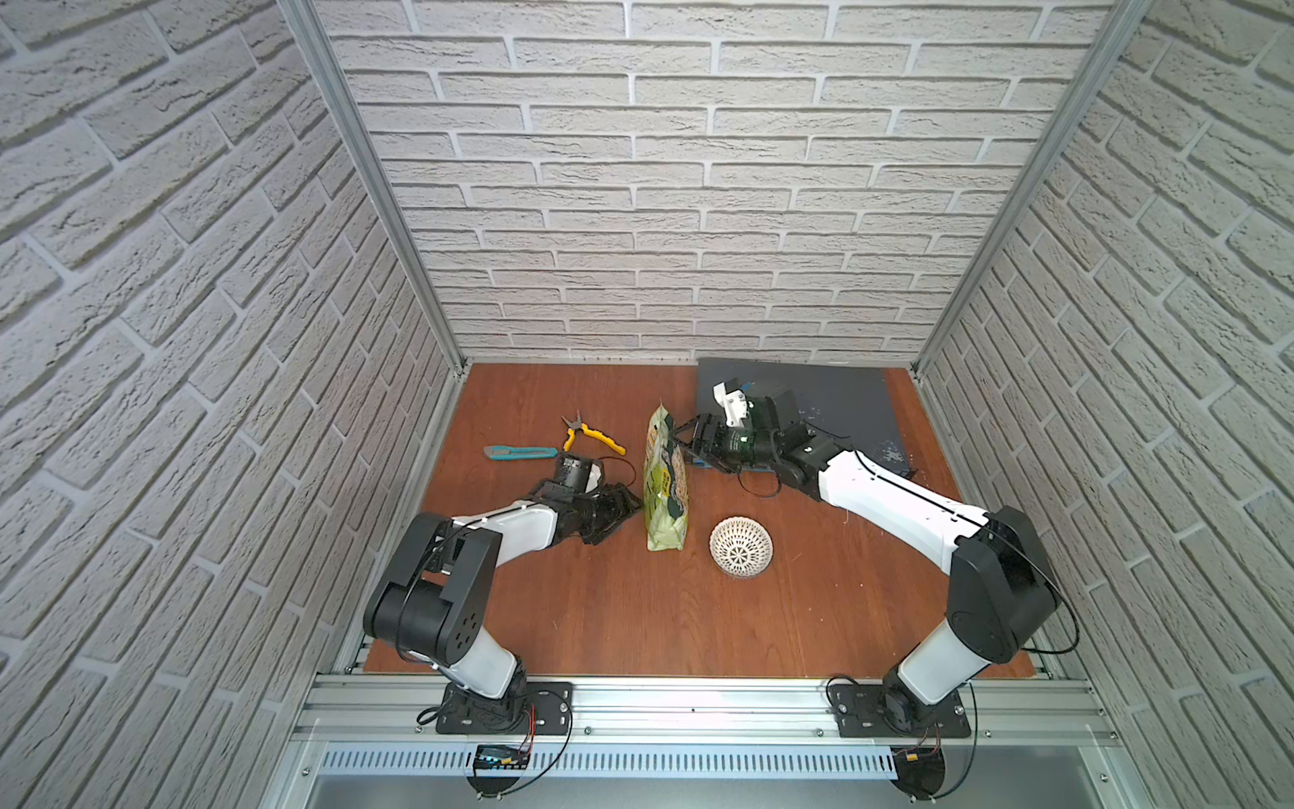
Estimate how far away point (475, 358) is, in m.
1.268
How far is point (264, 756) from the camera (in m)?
0.682
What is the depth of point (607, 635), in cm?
82.9
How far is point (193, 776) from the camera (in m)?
0.578
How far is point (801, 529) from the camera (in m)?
0.956
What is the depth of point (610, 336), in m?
1.209
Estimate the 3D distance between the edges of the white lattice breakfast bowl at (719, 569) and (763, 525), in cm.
11.3
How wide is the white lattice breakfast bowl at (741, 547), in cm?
10.9
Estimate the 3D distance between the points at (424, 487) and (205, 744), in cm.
49.9
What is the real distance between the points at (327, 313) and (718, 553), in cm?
77.5
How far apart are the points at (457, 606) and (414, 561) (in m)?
0.067
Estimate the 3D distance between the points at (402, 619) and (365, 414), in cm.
58.0
